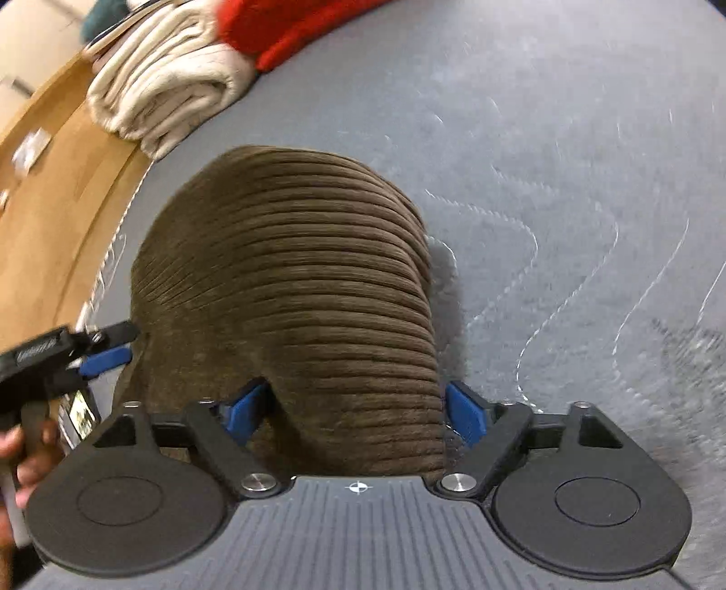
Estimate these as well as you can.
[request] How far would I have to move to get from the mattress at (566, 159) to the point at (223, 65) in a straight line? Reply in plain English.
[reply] Estimated: 79.0 cm.
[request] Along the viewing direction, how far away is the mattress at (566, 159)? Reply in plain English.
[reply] Close to 18.0 cm.
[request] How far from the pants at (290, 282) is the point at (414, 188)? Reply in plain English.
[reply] That's roughly 15.4 cm.
